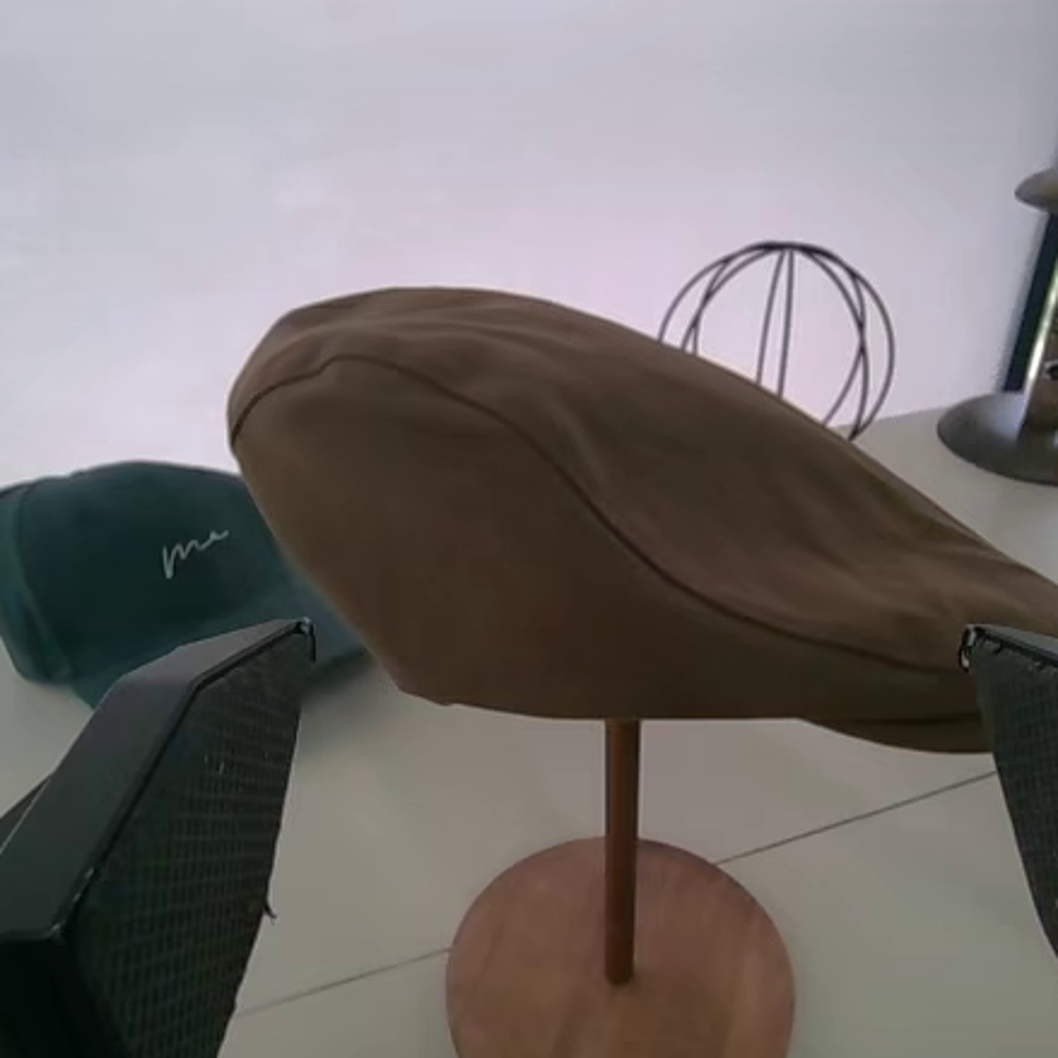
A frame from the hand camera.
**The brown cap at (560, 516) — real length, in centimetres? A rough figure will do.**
16 cm

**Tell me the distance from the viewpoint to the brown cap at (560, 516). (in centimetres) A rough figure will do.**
18 cm

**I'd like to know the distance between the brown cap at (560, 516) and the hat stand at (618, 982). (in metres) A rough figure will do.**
0.26 m

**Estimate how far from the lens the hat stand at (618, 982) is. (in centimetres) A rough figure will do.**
37 cm

